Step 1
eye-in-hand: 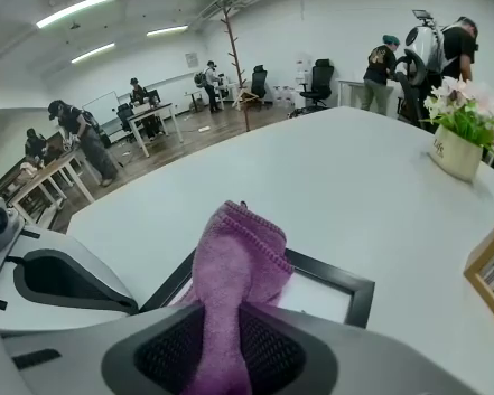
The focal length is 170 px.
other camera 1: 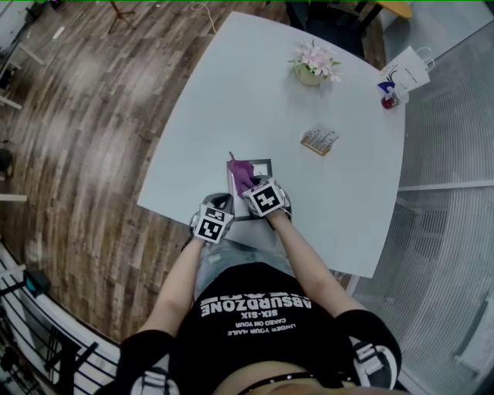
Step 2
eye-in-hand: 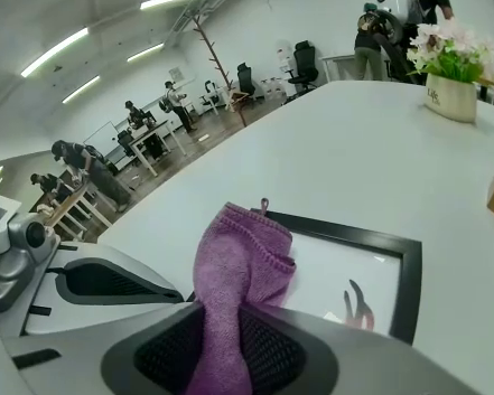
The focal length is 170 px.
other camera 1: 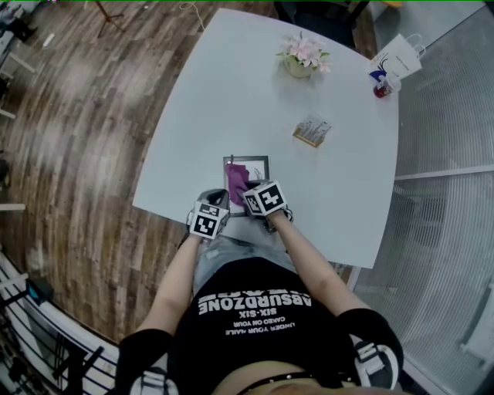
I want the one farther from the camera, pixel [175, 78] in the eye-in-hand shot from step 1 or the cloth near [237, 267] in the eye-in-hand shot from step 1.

pixel [175, 78] in the eye-in-hand shot from step 1

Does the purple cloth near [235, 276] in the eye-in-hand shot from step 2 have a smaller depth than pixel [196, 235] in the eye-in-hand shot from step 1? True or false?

true

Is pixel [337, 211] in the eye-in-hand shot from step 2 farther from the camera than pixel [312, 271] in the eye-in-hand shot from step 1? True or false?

true

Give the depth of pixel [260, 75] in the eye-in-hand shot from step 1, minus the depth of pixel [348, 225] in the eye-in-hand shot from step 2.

161.6 inches

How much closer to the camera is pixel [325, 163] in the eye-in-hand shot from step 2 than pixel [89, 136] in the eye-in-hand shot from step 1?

66.1 inches

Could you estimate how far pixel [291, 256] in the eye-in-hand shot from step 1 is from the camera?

roughly 5.5 inches

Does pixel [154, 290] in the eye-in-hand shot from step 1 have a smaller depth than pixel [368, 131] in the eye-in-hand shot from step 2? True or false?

true

